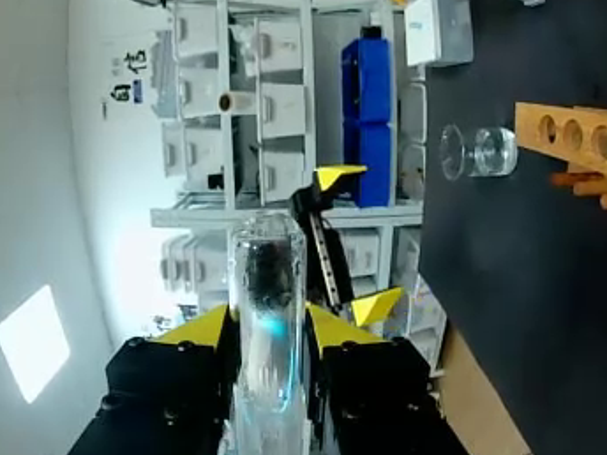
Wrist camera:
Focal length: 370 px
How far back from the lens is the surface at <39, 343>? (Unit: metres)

1.86 m

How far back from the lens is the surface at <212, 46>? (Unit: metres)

1.65 m

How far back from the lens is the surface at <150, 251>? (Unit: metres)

2.57 m

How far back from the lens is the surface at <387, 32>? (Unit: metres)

1.66 m

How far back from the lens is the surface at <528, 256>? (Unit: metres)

0.38 m

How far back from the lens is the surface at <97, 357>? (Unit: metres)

2.66 m

